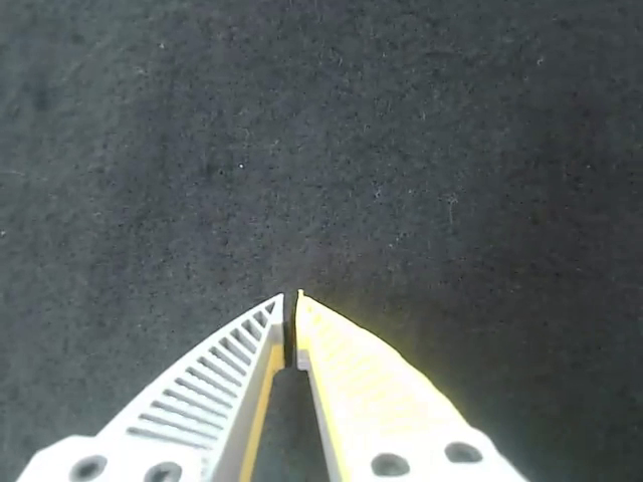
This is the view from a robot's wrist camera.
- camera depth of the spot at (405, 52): 18.7 cm
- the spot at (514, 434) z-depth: 15.1 cm
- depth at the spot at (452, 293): 16.3 cm
